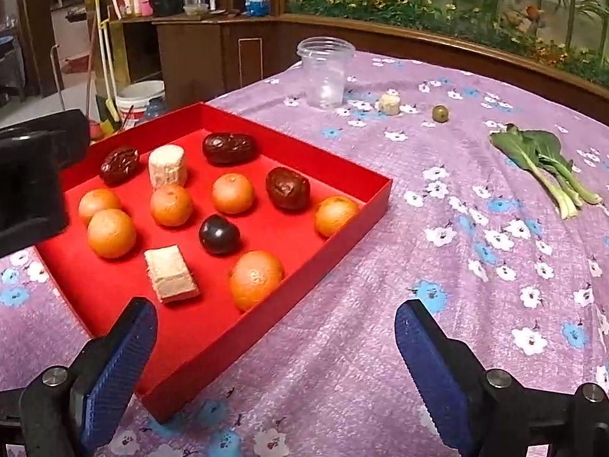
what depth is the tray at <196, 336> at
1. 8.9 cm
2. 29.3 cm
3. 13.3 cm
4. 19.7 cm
4
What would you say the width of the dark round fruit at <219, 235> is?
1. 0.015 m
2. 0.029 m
2
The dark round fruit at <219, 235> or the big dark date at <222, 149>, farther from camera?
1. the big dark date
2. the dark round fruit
1
